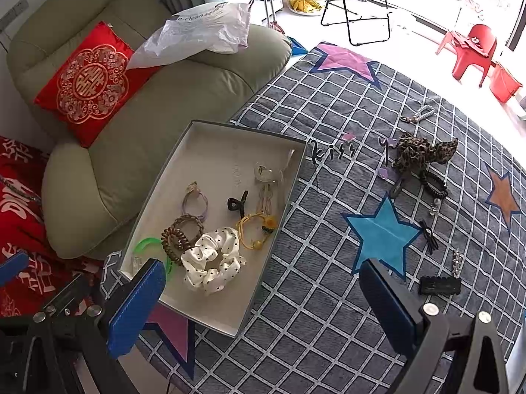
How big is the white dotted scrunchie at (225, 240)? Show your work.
True span: about 6.9 cm
Opposite edges: (185, 270), (239, 253)
Span in pixels = sqrt((239 - 185)^2 + (270 - 253)^2) = 57 px
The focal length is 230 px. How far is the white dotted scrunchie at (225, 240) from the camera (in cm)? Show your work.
Depth = focal length * true span / span in pixels = 230 * 6.9 / 57 = 27.8 cm
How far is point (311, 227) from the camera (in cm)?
31.2
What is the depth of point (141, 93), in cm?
63.2
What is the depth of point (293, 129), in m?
0.379
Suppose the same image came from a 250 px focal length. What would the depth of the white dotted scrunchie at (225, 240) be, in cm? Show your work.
Depth = focal length * true span / span in pixels = 250 * 6.9 / 57 = 30.3 cm
